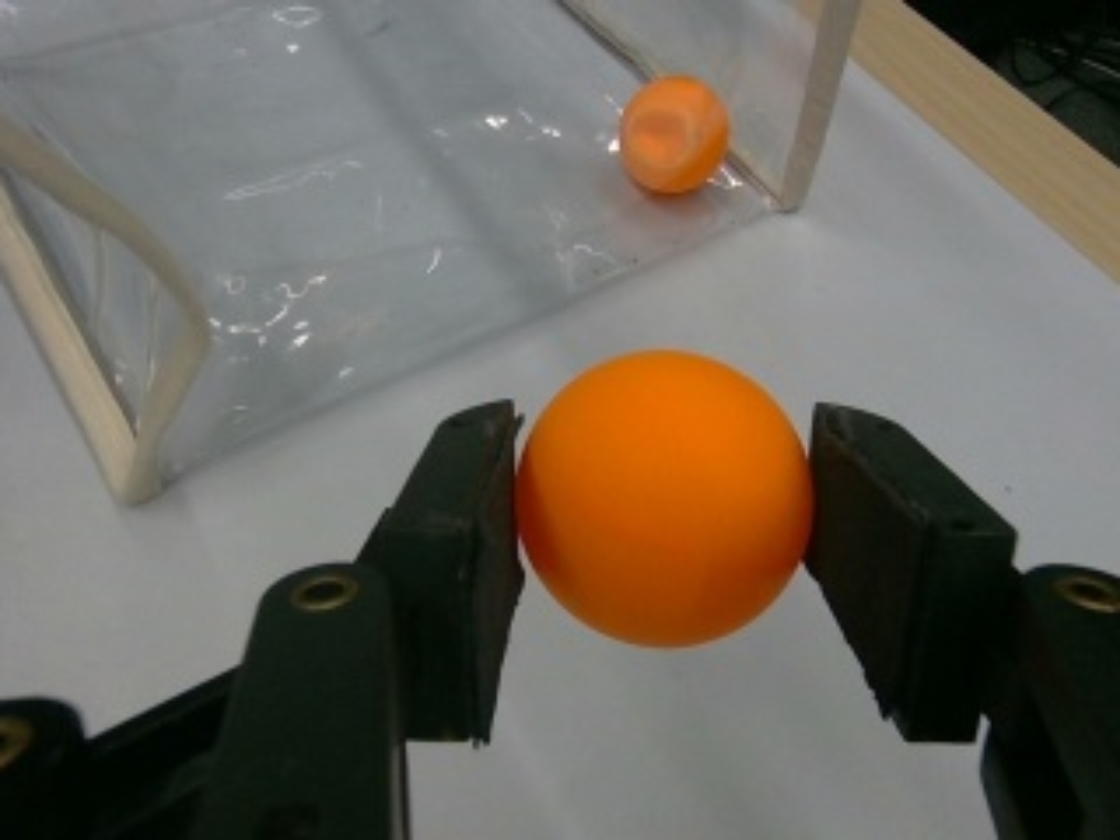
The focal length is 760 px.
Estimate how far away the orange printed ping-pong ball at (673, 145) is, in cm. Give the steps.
Real size ~ 3.7 cm
Edges: (673, 78), (673, 190)
Size in pixels = 190 - 78 = 112 px
Distance = focal length * real size / size in pixels = 760 * 3.7 / 112 = 25.1 cm
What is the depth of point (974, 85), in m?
0.385
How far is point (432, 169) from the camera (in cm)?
28.1
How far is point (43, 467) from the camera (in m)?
0.206
